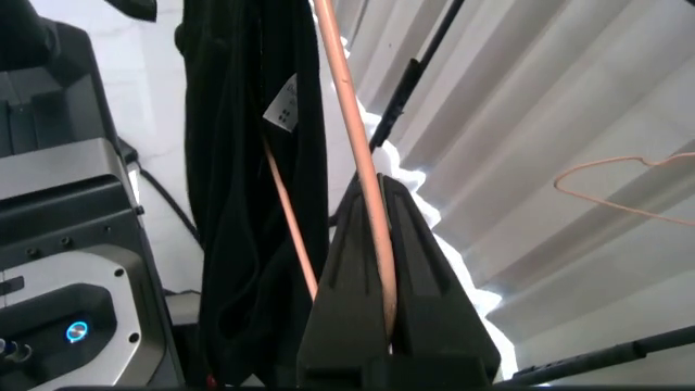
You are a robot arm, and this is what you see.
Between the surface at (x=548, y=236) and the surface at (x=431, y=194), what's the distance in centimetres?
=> Estimated: 54.8 cm.
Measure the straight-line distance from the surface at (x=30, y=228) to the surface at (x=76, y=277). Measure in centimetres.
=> My estimate is 7.2 cm.
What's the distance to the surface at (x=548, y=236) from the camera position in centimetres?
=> It's roughly 109.7 cm from the lens.
